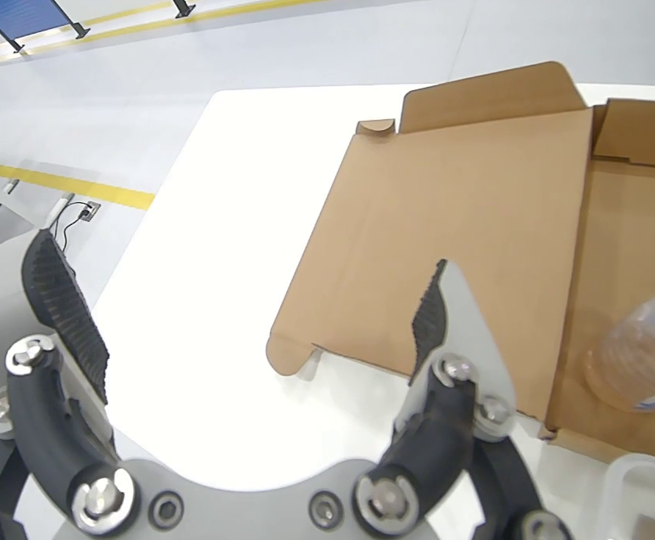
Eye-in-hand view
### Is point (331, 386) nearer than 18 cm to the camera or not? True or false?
False

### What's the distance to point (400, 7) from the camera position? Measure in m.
1.879

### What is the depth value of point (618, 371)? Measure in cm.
31.2

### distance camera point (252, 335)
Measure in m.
0.463

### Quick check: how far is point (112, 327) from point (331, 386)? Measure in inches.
13.6

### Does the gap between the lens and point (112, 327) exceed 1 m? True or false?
False

